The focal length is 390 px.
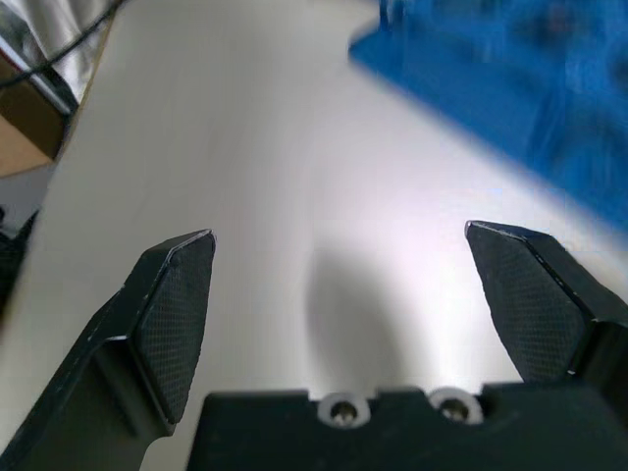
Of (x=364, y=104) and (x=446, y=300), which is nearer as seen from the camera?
(x=446, y=300)

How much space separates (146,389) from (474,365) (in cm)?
9.0

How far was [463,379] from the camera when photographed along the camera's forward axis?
0.111m

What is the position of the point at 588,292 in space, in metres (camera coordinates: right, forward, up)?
(0.047, 0.065, -0.010)

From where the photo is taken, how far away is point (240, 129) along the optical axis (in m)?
0.188

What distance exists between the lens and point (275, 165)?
0.563ft

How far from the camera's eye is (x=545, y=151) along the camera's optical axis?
5.44 inches

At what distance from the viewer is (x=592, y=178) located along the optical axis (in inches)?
5.09

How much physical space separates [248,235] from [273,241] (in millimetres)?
11

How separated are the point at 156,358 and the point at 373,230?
0.096 meters

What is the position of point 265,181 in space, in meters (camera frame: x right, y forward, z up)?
(-0.019, 0.168, 0.023)

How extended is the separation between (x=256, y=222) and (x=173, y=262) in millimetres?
80

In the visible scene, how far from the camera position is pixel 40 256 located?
6.80 inches

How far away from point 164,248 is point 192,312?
0.015m

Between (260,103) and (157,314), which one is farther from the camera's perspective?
(260,103)

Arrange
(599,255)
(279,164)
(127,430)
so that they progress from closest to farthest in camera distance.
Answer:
(127,430)
(599,255)
(279,164)

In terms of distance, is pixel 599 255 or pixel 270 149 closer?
pixel 599 255

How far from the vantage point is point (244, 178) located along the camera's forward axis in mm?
171

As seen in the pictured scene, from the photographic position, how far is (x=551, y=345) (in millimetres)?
71

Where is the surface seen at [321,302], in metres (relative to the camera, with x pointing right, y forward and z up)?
(0.004, 0.134, -0.023)

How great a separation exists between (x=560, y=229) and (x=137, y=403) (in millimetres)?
134

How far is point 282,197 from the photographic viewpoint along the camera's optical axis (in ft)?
0.530

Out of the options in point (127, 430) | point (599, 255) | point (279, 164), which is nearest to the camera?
point (127, 430)
